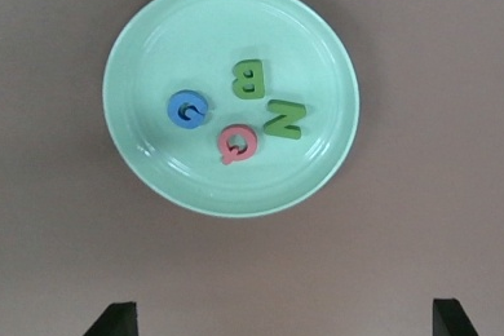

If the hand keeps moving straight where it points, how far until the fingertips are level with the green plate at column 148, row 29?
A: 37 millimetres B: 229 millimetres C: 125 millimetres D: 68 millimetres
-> B
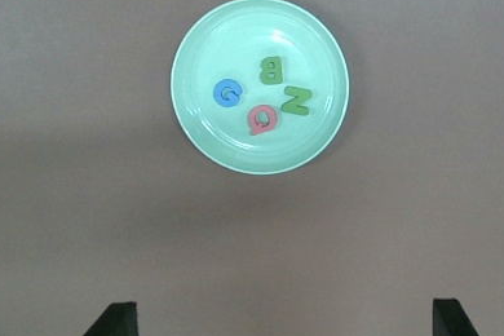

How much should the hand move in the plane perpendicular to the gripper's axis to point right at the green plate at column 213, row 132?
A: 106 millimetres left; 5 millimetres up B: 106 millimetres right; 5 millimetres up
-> A
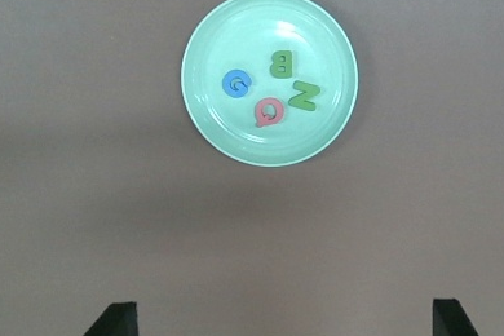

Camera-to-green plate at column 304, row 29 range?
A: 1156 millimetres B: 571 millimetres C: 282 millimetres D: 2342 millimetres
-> B
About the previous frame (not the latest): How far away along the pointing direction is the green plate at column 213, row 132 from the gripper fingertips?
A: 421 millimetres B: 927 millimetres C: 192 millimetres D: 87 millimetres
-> A
